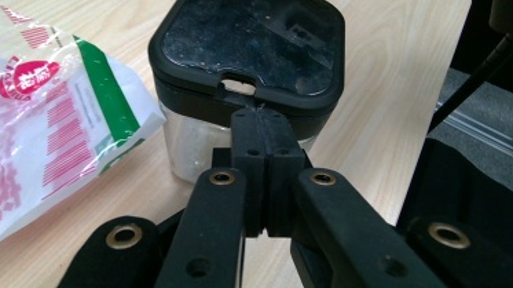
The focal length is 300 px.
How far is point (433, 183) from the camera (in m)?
0.27
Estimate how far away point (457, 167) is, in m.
0.28
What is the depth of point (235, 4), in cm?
13.1
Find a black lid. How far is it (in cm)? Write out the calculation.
Pixel: (248, 32)
Edge pixels: (152, 39), (342, 59)
Size in pixels = sqrt((342 - 152)**2 + (59 - 39)**2) = 191 px
Real size ~ 7.2 cm
Depth = focal length * real size / size in pixels = 300 * 7.2 / 191 = 11.3 cm
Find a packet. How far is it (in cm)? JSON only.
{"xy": [51, 109], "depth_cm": 13.4}
